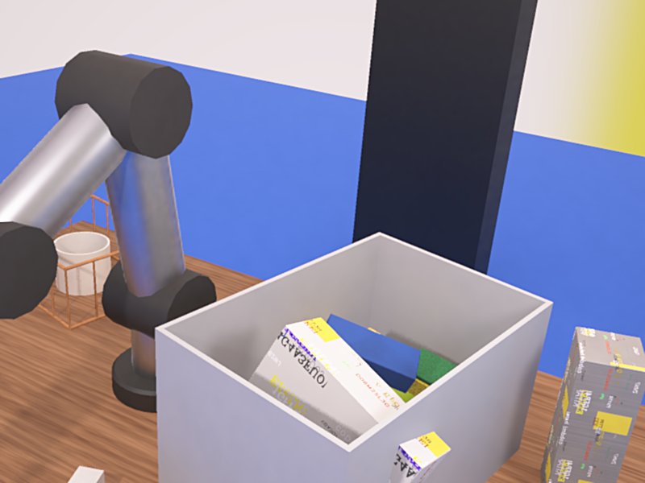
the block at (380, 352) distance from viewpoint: 894 millimetres
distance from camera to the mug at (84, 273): 1234 millimetres
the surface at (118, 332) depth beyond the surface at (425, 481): 391 millimetres
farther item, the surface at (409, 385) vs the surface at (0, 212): the surface at (409, 385)
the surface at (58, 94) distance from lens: 812 millimetres
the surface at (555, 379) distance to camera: 1127 millimetres
